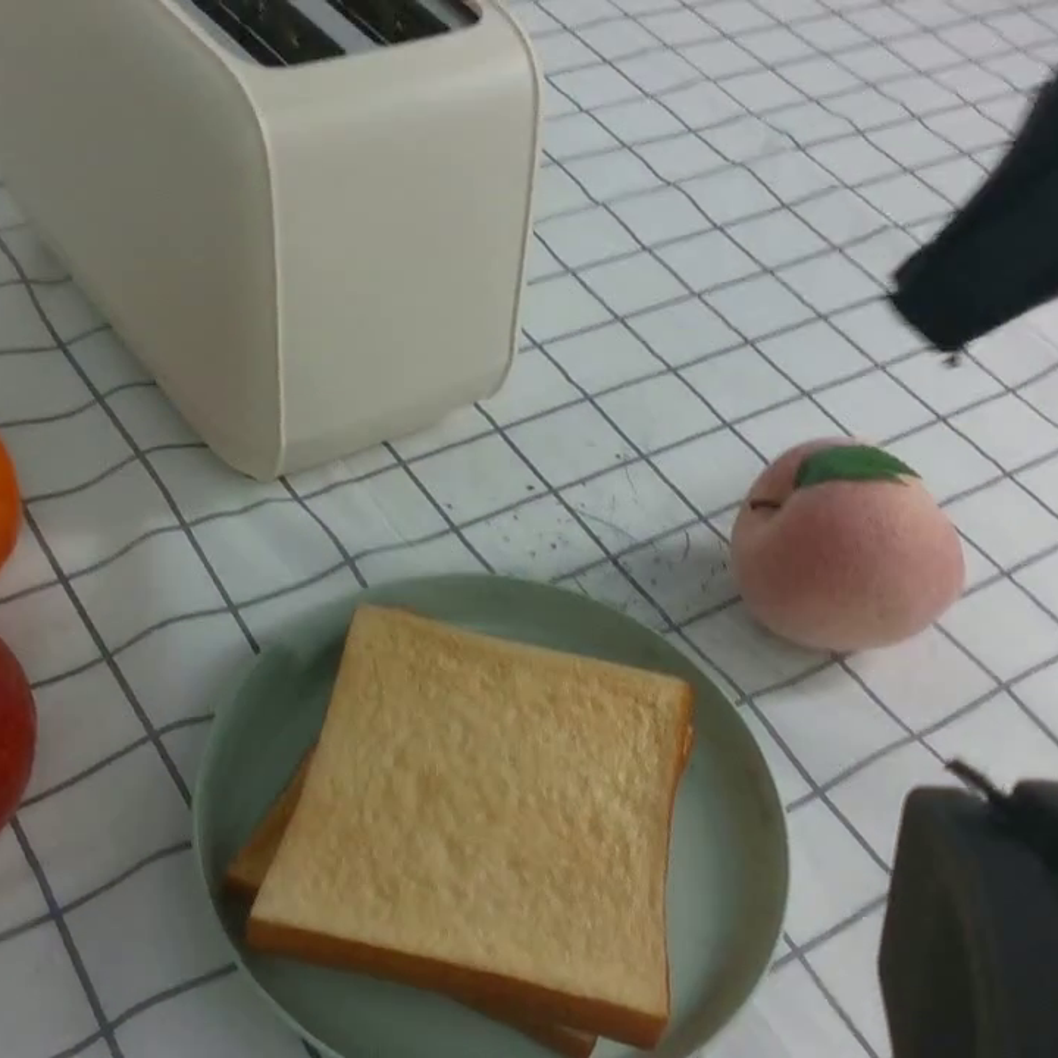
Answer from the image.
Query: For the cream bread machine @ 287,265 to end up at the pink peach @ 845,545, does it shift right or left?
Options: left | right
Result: right
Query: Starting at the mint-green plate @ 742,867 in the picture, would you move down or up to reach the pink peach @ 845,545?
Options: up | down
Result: up
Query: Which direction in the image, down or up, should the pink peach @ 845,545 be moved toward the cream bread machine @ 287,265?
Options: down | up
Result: up
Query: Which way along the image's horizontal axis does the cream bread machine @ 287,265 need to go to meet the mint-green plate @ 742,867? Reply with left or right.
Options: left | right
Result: right
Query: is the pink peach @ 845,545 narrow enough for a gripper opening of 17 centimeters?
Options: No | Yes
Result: Yes
